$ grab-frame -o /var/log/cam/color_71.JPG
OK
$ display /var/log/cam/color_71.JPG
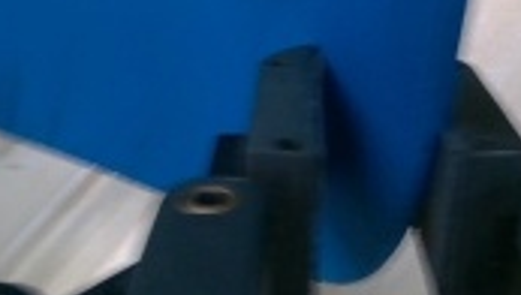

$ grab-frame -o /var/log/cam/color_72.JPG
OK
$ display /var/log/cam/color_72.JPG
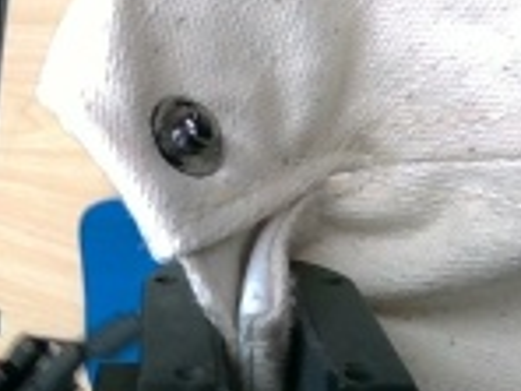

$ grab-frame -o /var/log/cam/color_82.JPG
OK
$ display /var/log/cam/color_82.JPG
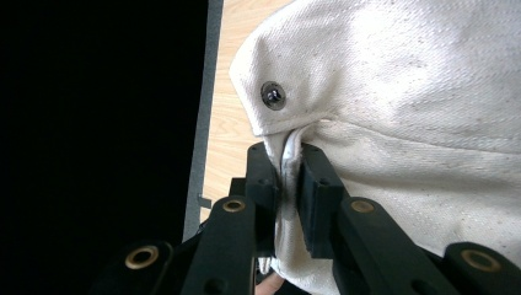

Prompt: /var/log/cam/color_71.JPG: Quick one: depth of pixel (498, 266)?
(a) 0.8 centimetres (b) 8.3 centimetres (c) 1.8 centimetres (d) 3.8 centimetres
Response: b

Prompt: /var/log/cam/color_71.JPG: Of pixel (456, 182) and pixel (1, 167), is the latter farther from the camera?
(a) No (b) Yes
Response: b

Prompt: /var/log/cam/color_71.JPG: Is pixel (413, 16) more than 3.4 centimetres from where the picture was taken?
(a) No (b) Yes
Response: b

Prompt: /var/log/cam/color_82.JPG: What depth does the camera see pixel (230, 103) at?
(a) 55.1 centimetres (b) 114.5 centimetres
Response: a

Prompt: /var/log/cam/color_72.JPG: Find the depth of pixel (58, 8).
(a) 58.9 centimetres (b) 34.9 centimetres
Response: a

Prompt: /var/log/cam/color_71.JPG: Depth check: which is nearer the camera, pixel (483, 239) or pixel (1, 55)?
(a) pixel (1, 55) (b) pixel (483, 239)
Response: b

